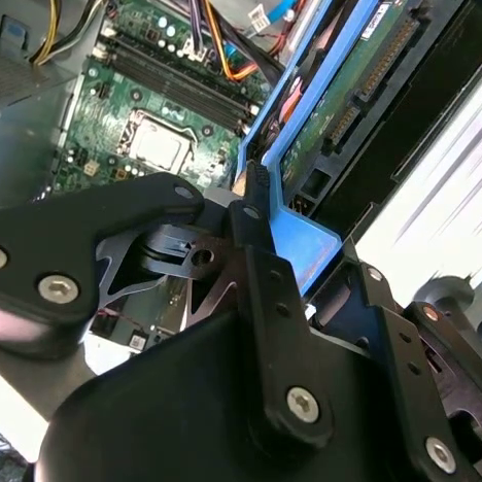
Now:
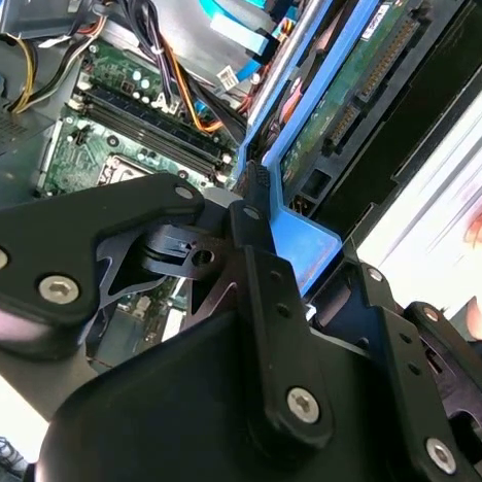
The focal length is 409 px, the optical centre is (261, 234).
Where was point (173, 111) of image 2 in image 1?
[200, 59]
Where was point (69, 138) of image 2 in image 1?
[92, 91]
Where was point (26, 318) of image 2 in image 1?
on the gripper
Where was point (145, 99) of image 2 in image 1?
[171, 47]
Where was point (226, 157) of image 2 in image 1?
[253, 108]
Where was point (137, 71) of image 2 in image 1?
[163, 18]
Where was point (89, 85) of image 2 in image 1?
[113, 32]
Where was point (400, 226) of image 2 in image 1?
[428, 185]
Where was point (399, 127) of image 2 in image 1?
moved
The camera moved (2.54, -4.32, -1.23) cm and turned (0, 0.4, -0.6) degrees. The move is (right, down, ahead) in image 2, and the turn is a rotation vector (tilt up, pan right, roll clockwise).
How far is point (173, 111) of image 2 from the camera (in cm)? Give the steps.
Same point in image 1: (200, 59)
Lens distortion: small
Corrected for the turn = (200, 59) rotated by (0, -0.4, 0.6) degrees = (199, 58)
Shift in y = 58 − 111 = -53 px
Pixels from centre = 58 − 234 = -176 px
Depth = (focal length × move down − pixels from centre × move ahead) ÷ shift = (409 × (-4.32) − (-176) × (-1.23)) ÷ (-53) = (-1766.88 − 216.48) ÷ (-53) = -1983.36 ÷ (-53) = 37.4 cm
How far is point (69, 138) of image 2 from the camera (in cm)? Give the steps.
Same point in image 1: (92, 91)
Lens distortion: small
Corrected for the turn = (92, 91) rotated by (0, -0.4, 0.6) degrees = (90, 89)
Shift in y = 89 − 138 = -49 px
Pixels from centre = 89 − 234 = -145 px
Depth = (focal length × move down − pixels from centre × move ahead) ÷ shift = (409 × (-4.32) − (-145) × (-1.23)) ÷ (-49) = (-1766.88 − 178.35) ÷ (-49) = -1945.23 ÷ (-49) = 39.7 cm
